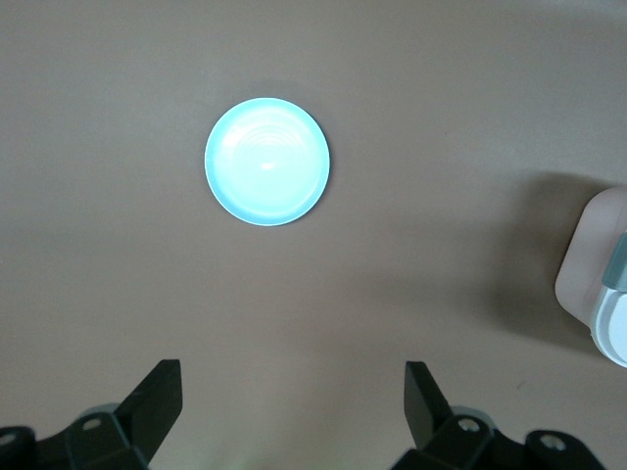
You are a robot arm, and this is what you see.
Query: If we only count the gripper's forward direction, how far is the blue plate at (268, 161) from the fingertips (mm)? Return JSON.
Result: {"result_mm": 416}
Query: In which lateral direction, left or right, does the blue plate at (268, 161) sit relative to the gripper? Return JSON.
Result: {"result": "left"}
